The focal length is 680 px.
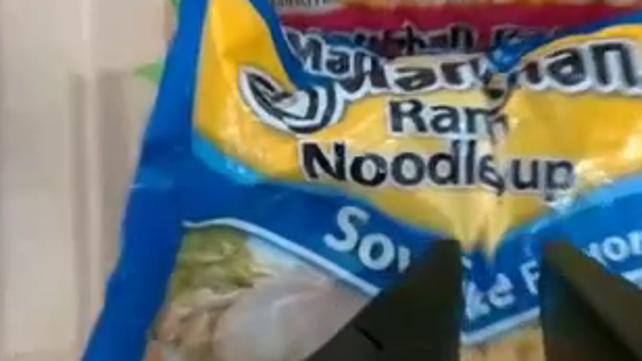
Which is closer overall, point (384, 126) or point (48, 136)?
point (384, 126)

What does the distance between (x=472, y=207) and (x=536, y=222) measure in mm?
13

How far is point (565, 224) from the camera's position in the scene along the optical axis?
0.128 m

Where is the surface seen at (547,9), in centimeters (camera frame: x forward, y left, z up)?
(14.5, -5.1, 3.9)

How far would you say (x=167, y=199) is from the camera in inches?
5.64

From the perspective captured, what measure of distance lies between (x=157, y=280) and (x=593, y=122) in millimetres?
93

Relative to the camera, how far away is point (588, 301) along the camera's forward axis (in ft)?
0.253

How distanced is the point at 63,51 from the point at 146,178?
186 millimetres

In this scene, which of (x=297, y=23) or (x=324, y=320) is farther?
(x=297, y=23)

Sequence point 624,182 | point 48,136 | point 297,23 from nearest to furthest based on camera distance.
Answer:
point 624,182
point 297,23
point 48,136

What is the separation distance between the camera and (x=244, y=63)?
14.3cm

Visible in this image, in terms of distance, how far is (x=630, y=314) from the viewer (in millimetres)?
73

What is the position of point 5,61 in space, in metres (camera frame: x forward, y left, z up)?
(0.316, 0.134, 0.052)

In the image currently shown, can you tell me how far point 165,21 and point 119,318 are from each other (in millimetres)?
178

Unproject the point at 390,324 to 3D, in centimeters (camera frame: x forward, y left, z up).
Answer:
(7.5, -0.8, -1.6)

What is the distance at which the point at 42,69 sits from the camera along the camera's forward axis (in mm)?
311

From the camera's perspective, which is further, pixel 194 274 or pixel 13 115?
pixel 13 115

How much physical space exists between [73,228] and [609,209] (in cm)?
23.5

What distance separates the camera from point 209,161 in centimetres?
13.9

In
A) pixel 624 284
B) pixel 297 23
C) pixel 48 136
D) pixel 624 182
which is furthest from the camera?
pixel 48 136

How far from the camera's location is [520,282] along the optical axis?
0.416 feet

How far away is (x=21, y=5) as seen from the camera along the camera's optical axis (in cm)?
31.5

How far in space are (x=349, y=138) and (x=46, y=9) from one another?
226 mm
